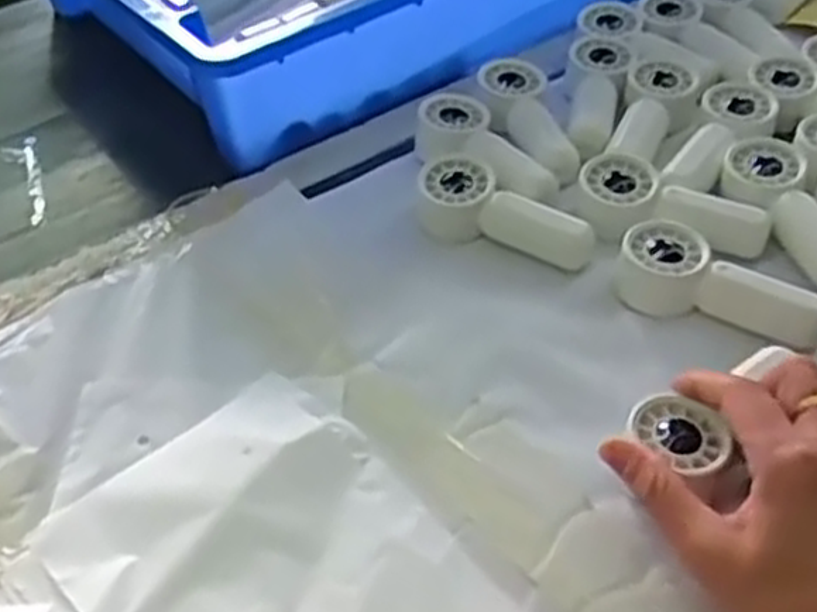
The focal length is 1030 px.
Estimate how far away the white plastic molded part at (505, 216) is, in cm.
61.7
